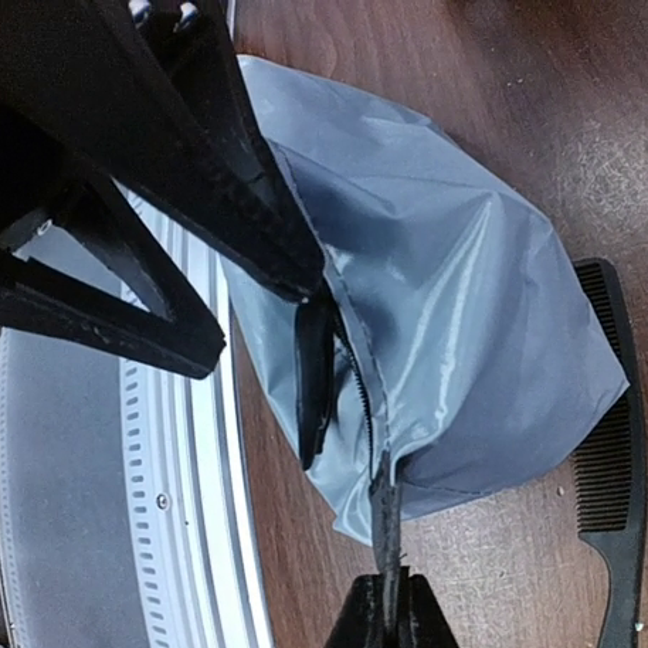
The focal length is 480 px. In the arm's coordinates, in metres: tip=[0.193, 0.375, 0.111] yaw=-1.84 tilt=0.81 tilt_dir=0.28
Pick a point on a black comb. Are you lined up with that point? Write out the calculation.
Black comb: pixel (610, 460)
Where the gripper would land if lowered straight down: (510, 529)
Offset right in the picture ≈ 0.041 m
Offset up in the picture ≈ 0.025 m
Picture right, in the arm's axes = (cos(yaw), sin(yaw)) = (cos(-1.84), sin(-1.84)) = (-0.266, -0.964)
Picture up, in the arm's axes = (-sin(yaw), cos(yaw)) = (0.964, -0.266)
Move = offset right · picture right + offset up · picture up = 0.041 · (-0.266, -0.964) + 0.025 · (0.964, -0.266) = (0.013, -0.046) m
Target = tip + move = (0.193, 0.375) + (0.013, -0.046) = (0.206, 0.329) m
Length of the move = √(0.013² + (-0.046)²) = 0.048 m
Lined up (within 0.02 m)? 0.048 ≥ 0.02, so no
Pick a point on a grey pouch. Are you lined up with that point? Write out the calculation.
Grey pouch: pixel (478, 369)
Where the gripper would land if lowered straight down: (510, 529)
Offset right in the picture ≈ 0.020 m, ignoring height (the point only appears left of the landing spot because of the viewpoint)
Offset up in the picture ≈ 0.048 m
Picture right, in the arm's axes = (cos(yaw), sin(yaw)) = (cos(-1.84), sin(-1.84)) = (-0.266, -0.964)
Picture up, in the arm's axes = (-sin(yaw), cos(yaw)) = (0.964, -0.266)
Move = offset right · picture right + offset up · picture up = 0.020 · (-0.266, -0.964) + 0.048 · (0.964, -0.266) = (0.041, -0.032) m
Target = tip + move = (0.193, 0.375) + (0.041, -0.032) = (0.234, 0.343) m
Length of the move = √(0.041² + (-0.032)²) = 0.052 m
Lined up (within 0.02 m)? 0.052 ≥ 0.02, so no
